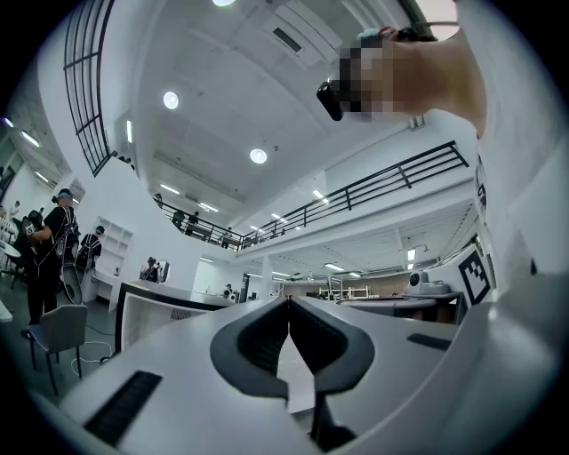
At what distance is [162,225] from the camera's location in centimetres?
280.9

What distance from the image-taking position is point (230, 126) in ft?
11.242

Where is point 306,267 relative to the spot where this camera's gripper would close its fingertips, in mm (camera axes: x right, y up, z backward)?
(729, -1372, -4724)

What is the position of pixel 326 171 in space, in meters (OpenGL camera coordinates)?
(1.253, 1.768, -3.893)

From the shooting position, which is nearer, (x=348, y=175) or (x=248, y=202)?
(x=348, y=175)

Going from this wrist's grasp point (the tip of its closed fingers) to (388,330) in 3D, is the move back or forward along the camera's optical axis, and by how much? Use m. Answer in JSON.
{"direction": "back", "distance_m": 0.063}

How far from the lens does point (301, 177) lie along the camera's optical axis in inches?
166.28

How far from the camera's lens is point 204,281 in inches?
190.99

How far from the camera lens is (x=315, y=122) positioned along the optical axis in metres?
3.213

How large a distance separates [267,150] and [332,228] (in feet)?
11.173

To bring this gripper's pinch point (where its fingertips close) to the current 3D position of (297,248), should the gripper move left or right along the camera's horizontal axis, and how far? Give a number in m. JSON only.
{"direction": "right", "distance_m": 0.274}

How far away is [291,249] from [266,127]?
3.690m

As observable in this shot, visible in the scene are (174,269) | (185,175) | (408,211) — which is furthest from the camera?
(185,175)

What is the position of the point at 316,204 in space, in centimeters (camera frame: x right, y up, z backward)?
(82.1, 66.1, -362.6)

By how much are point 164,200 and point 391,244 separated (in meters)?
8.773

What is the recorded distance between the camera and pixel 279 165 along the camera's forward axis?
4.631 meters

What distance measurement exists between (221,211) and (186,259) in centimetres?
433.9

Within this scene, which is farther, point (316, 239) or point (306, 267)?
point (306, 267)

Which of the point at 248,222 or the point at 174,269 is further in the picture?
the point at 248,222

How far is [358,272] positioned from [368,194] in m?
4.358

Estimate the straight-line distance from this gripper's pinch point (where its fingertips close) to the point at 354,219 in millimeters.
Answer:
2627

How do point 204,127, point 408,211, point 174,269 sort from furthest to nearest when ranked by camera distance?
point 204,127, point 174,269, point 408,211

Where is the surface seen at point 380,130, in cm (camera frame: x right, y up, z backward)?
(264.7, 276.7, -278.8)

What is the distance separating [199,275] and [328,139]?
6915mm

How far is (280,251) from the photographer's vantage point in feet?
12.245

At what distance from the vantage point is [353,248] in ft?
10.936

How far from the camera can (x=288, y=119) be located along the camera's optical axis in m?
3.236
